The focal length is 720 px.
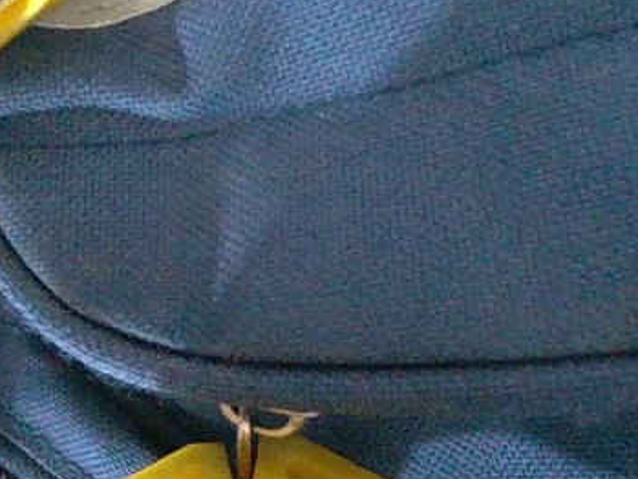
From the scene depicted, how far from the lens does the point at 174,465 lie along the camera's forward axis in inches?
3.27

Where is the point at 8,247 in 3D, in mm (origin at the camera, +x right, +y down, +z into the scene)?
(-39, 1, 86)

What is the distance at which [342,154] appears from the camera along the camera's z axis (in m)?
0.079

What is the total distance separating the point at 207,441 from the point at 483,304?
0.140ft

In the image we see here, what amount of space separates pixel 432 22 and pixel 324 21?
0.036ft

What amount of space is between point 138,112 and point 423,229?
0.115 ft

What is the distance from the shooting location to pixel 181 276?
0.083 meters

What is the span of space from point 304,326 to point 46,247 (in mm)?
33

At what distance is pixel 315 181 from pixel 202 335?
0.022 metres

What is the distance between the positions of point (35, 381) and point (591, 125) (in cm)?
7.9

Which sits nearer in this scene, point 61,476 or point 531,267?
point 531,267

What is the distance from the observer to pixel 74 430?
0.319 feet

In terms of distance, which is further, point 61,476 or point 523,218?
point 61,476

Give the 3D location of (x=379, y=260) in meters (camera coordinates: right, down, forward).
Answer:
(0.006, 0.002, 0.079)

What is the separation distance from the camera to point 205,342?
8.2cm

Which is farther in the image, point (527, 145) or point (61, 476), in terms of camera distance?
point (61, 476)

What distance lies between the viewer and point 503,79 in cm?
7.5

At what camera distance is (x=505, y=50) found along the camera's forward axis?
7.4cm

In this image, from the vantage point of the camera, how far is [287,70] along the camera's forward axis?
0.077 metres

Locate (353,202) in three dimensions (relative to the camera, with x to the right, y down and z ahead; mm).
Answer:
(4, -4, 79)

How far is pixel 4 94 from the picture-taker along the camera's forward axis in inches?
3.22
